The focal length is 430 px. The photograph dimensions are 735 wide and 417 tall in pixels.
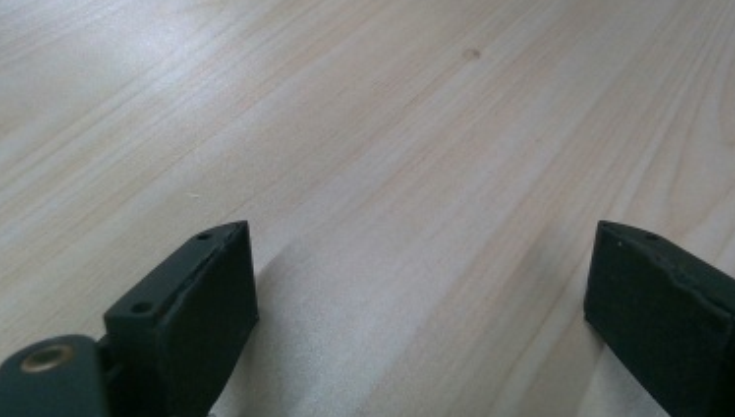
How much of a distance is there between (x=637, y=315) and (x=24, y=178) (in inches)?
6.29

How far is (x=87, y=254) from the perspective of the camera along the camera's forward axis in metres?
0.114

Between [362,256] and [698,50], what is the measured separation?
138mm

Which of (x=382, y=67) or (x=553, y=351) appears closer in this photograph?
(x=553, y=351)

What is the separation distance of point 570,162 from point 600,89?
0.033m

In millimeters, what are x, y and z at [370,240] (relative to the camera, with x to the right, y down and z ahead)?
(1, 9, 113)

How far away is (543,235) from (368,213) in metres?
0.047

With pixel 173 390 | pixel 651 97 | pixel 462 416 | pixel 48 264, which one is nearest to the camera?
pixel 173 390

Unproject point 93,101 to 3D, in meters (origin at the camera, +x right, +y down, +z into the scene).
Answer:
(-0.089, -0.035, 0.140)

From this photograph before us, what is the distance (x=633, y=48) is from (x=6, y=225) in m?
0.203

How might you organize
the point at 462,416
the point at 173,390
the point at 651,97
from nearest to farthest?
the point at 173,390 → the point at 462,416 → the point at 651,97

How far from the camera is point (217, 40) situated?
0.503 ft

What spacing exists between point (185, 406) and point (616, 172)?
4.75 inches

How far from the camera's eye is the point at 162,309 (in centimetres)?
6.0

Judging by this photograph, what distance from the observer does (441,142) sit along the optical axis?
0.129 meters

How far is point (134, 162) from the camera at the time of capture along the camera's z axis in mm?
128

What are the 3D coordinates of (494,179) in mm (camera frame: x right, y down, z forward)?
(36, -8, 121)

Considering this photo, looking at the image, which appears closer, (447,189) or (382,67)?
(447,189)

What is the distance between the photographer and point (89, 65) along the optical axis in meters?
0.148

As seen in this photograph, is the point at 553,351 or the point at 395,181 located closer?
the point at 553,351

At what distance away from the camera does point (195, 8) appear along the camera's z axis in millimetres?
162

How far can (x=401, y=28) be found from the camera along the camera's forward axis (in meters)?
0.155

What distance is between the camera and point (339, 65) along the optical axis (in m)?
0.147
